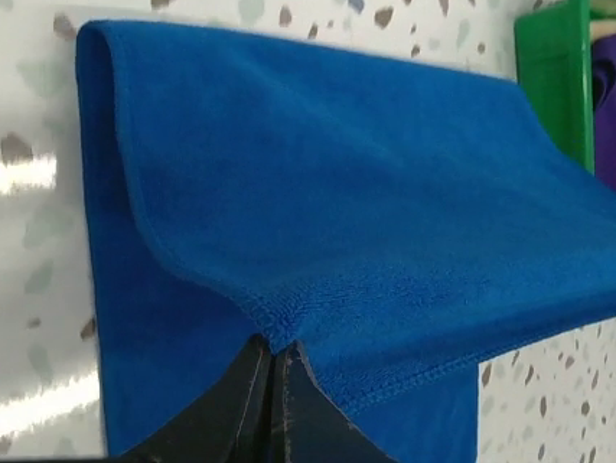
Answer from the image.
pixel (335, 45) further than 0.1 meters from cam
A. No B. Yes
B
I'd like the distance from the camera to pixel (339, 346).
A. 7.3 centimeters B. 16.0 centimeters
B
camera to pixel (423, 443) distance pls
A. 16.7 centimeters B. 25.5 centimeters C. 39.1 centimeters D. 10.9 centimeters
C
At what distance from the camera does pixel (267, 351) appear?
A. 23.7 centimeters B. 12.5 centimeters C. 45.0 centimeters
B
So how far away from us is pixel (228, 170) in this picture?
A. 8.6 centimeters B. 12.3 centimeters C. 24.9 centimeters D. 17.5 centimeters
C
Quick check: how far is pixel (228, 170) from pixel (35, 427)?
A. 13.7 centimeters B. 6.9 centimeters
A
